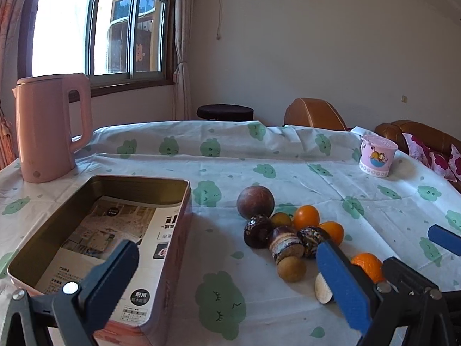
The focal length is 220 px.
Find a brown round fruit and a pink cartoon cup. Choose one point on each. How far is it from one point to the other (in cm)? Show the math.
Brown round fruit: at (255, 200), depth ≈ 25.2 cm
Pink cartoon cup: at (376, 150), depth ≈ 41.1 cm
Offset in the image plane ≈ 33.0 cm
Depth offset = 41.1 − 25.2 = 15.9 cm
Total distance = √(offset in the image plane² + depth offset²) = √(33.0² + 15.9²) = 36.6 cm
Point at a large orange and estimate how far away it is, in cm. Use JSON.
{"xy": [306, 215], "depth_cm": 24.8}
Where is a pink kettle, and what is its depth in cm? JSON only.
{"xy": [48, 148], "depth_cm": 31.5}
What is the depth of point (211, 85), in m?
2.447
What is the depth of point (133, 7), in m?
1.303
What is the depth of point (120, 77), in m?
1.481
